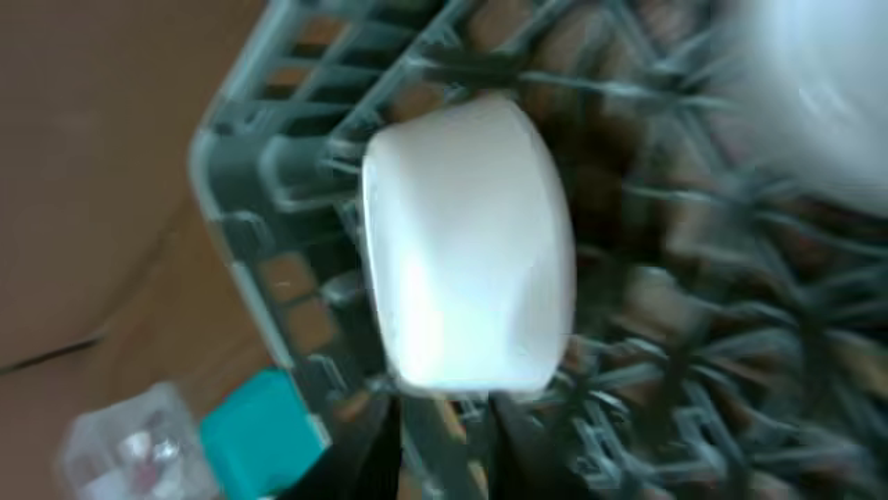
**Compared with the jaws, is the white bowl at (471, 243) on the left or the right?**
right

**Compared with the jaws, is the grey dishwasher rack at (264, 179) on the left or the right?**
left

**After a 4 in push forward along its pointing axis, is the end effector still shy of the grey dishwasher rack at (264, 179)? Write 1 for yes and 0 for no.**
1

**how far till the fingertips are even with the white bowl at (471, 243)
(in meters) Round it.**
0.07

